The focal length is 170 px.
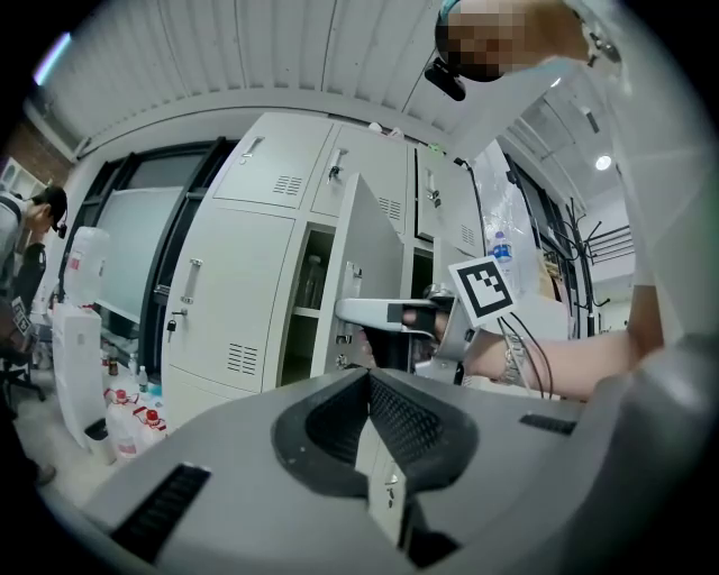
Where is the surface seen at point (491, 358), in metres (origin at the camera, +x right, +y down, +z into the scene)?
(0.139, 0.078, 0.148)

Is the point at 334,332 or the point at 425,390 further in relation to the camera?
the point at 334,332

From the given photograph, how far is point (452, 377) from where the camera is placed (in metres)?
0.142

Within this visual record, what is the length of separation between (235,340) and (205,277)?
166 mm

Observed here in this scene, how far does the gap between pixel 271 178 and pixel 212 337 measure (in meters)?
0.433

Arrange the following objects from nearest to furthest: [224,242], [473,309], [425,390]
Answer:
[425,390] < [473,309] < [224,242]

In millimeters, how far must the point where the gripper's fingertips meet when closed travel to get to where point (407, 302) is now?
75

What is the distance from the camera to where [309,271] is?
1.709ft

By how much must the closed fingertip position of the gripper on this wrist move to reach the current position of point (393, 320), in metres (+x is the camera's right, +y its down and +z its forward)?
(0.023, -0.020, 0.051)

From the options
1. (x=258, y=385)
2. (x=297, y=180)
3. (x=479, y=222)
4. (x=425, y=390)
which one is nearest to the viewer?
(x=425, y=390)

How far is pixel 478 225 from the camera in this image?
0.540 m

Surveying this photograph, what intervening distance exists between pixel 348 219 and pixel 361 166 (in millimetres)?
378

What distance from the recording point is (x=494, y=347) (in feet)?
0.489

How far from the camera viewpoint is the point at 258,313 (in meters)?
0.334

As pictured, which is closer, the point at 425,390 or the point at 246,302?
the point at 425,390

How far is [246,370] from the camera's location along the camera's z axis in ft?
1.002

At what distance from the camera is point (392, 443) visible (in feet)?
0.236

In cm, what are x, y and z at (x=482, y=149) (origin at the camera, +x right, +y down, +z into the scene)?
(104.6, -118.6, 104.1)

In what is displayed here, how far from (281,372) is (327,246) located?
37.1cm

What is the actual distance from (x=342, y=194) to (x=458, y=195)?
431mm

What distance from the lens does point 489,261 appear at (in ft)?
0.513

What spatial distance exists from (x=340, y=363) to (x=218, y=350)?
313mm

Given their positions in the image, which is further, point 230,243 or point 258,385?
point 230,243

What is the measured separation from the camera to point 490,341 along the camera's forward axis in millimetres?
151

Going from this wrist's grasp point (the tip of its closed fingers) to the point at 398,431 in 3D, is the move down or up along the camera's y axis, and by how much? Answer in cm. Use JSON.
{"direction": "down", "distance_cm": 2.0}

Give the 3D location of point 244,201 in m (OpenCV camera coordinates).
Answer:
(-0.305, -0.222, 0.364)

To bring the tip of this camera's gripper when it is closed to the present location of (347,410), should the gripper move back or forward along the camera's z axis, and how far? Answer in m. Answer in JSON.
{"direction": "back", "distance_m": 0.033}
